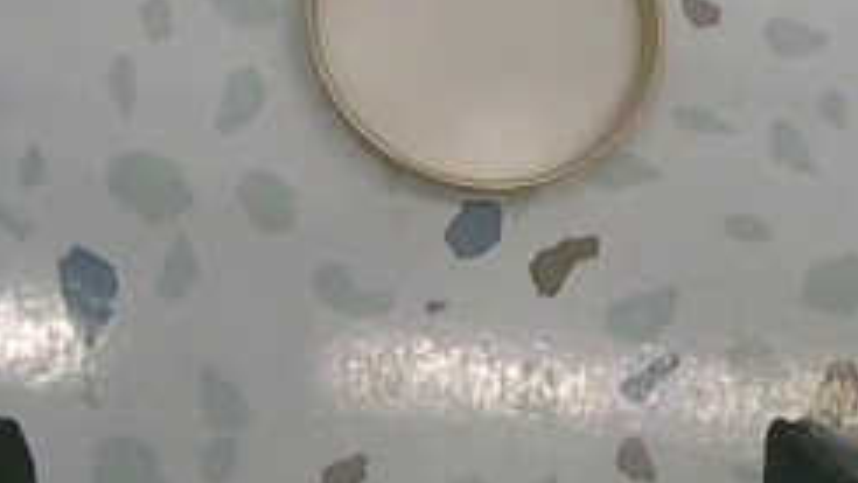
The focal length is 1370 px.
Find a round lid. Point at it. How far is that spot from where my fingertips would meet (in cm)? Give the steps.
Where the fingertips would meet: at (391, 450), depth: about 14.8 cm
Round lid: at (481, 5), depth: about 33.1 cm
Ahead = object depth - fingertip depth = 33.1 - 14.8 = 18.3 cm
Right of the fingertips: about 1.2 cm
Down from the fingertips: about -7.8 cm
Straight-line distance = sqrt(ahead^2 + right^2 + down^2) = sqrt(18.3^2 + 1.2^2 + (-7.8)^2) = 19.9 cm
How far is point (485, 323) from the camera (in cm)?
31.6
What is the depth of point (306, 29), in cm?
31.3
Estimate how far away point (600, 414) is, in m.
0.32
